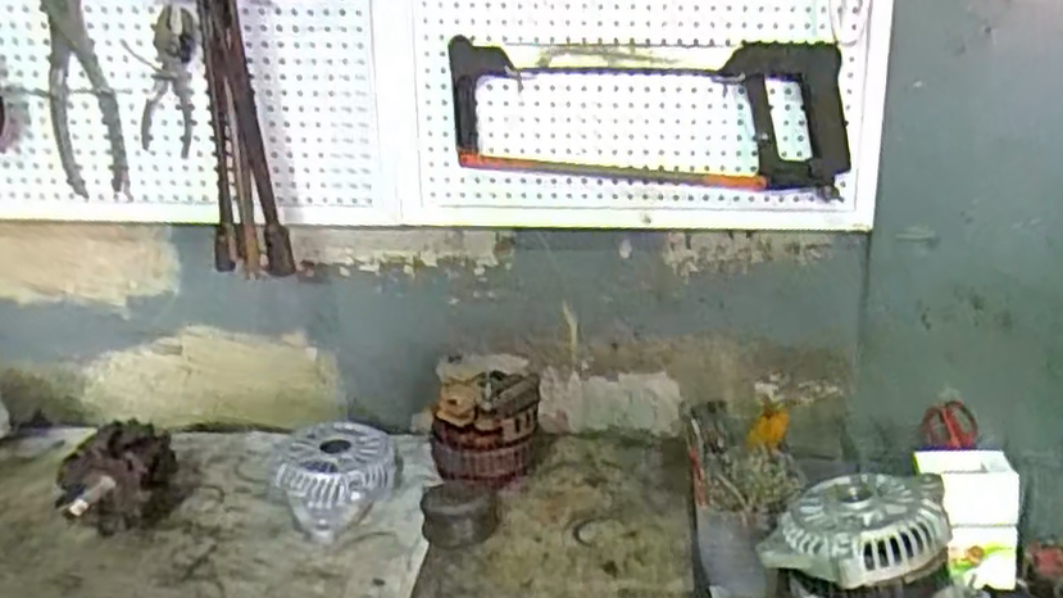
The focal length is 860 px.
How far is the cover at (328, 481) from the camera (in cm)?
86.2
